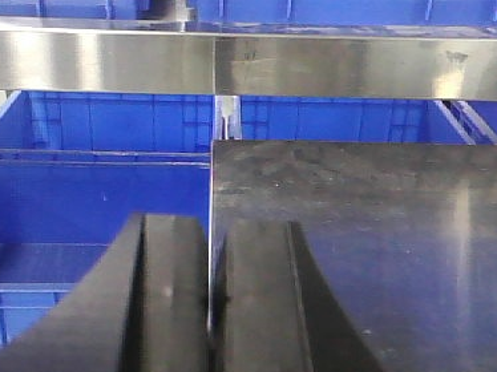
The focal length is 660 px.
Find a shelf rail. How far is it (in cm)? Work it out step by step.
Position in the image: (186, 57)
Endpoints: (211, 94), (213, 32)
Span in the image = sqrt((213 - 211)^2 + (94 - 32)^2) = 62 px
Real span ≈ 5.7 cm
Distance = focal length * real span / span in the image = 660 * 5.7 / 62 = 60.7 cm
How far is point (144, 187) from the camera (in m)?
1.122
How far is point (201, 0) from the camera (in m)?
0.637
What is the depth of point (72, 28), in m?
0.587
